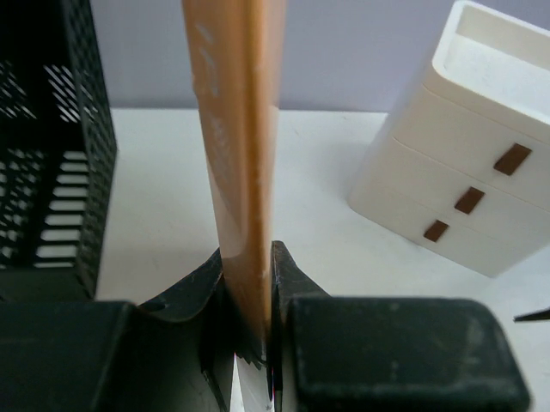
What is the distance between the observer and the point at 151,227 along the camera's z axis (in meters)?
0.46

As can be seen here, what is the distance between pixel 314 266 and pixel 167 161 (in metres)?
0.28

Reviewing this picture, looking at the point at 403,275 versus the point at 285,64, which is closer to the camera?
the point at 403,275

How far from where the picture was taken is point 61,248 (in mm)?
422

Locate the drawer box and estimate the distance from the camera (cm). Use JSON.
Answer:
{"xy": [464, 180], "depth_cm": 43.4}

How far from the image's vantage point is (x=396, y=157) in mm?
458

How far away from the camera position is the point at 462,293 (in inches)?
19.77

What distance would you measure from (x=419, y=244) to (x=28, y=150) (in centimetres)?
62.2

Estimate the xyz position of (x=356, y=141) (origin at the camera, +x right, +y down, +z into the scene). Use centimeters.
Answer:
(17.5, -13.6, 67.1)

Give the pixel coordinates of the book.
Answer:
[236, 129]

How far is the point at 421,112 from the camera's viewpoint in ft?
1.33

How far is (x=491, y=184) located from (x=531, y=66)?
0.640 ft

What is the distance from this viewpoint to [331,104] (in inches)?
27.87

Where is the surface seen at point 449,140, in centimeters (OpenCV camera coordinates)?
(22.0, -8.4, 40.9)

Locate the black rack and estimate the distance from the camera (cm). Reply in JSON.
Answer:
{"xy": [51, 172], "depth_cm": 48.5}

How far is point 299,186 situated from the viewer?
566 mm

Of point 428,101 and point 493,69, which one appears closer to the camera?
point 428,101

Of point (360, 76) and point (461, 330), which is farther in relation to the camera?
point (360, 76)

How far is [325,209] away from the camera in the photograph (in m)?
0.55

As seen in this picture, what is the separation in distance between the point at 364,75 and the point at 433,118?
1.017ft
